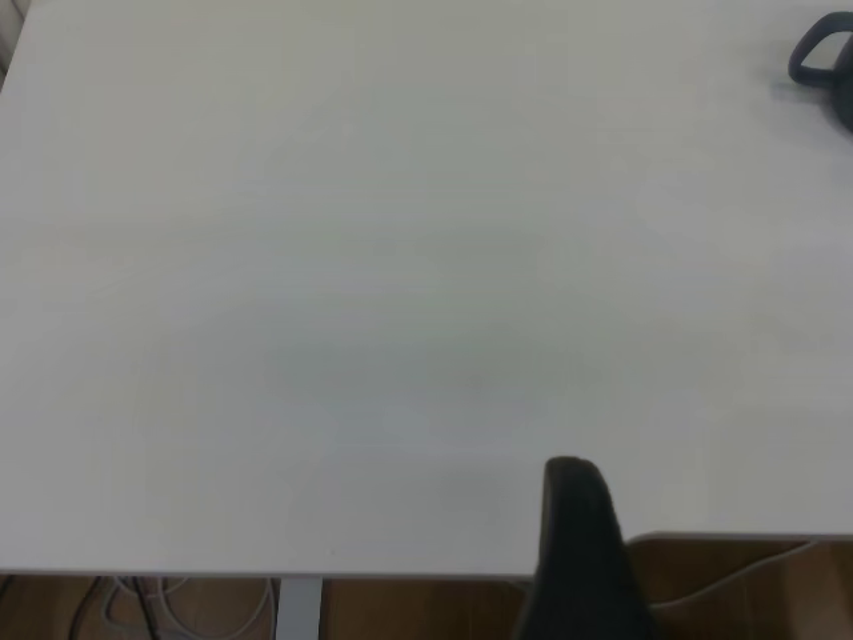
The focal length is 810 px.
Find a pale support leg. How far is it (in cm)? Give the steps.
Position in the image: (300, 594)
Edges: (278, 608), (320, 610)
Size in pixels = sqrt((320 - 278)^2 + (610 - 608)^2) = 42 px
Real size ≈ 6.2 cm
Distance from the camera = focal length * real size / size in pixels = 810 * 6.2 / 42 = 119.6 cm
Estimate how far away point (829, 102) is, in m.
0.58
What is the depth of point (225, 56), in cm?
61.1
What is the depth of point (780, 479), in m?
0.47
